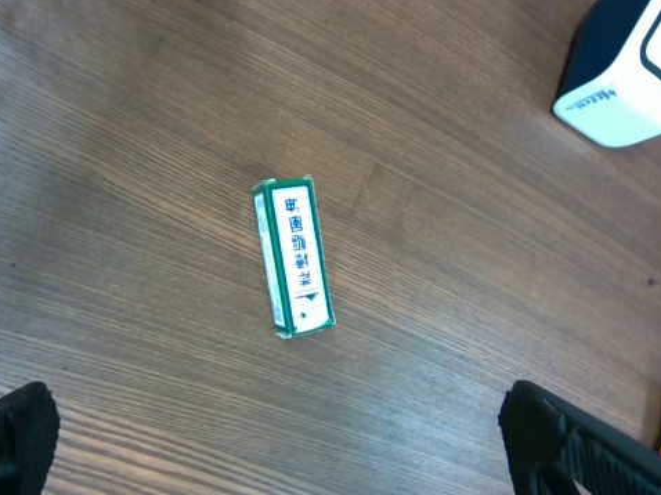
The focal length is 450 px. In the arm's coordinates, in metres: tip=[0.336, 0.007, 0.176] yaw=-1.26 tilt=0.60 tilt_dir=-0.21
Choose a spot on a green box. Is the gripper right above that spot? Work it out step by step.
Green box: at (285, 202)
Where the gripper would land: (179, 318)
Gap right in the image ≈ 0.057 m
Gap up in the image ≈ 0.071 m
Image right, in the arm's axes = (cos(yaw), sin(yaw)) = (cos(-1.26), sin(-1.26)) = (0.306, -0.952)
Image up, in the arm's axes = (-sin(yaw), cos(yaw)) = (0.952, 0.306)
Move = gap right · image right + gap up · image up = 0.057 · (0.306, -0.952) + 0.071 · (0.952, 0.306) = (0.085, -0.033) m
Target = tip + move = (0.336, 0.007) + (0.085, -0.033) = (0.421, -0.026) m
Length of the move = √(0.085² + (-0.033)²) = 0.091 m
Lined up (within 0.02 m)? 0.091 ≥ 0.02, so no
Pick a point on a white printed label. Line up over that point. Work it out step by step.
White printed label: at (298, 231)
Where the gripper would land: (179, 318)
Gap right in the image ≈ 0.066 m
Gap up in the image ≈ 0.054 m
Image right, in the arm's axes = (cos(yaw), sin(yaw)) = (cos(-1.26), sin(-1.26)) = (0.306, -0.952)
Image up, in the arm's axes = (-sin(yaw), cos(yaw)) = (0.952, 0.306)
Move = gap right · image right + gap up · image up = 0.066 · (0.306, -0.952) + 0.054 · (0.952, 0.306) = (0.072, -0.046) m
Target = tip + move = (0.336, 0.007) + (0.072, -0.046) = (0.408, -0.039) m
Length of the move = √(0.072² + (-0.046)²) = 0.085 m
Lined up to begin with (within 0.02 m)? 0.085 ≥ 0.02, so no
